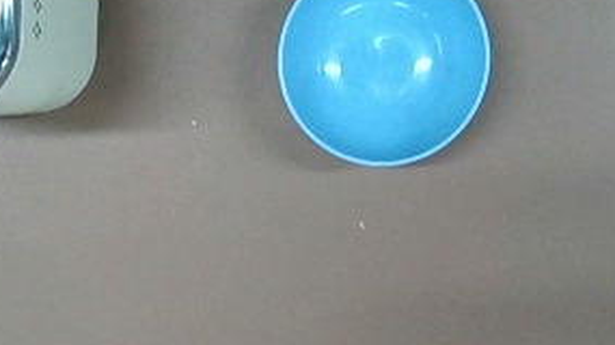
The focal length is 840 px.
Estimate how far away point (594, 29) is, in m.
0.58
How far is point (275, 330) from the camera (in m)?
0.62
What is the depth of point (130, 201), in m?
0.61
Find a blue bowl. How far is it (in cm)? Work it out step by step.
Location: (387, 37)
Edge pixels: (279, 59), (488, 59)
Size in pixels = 488 - 279 = 209 px
Real size ≈ 13.9 cm
Distance from the camera = focal length * real size / size in pixels = 840 * 13.9 / 209 = 55.9 cm
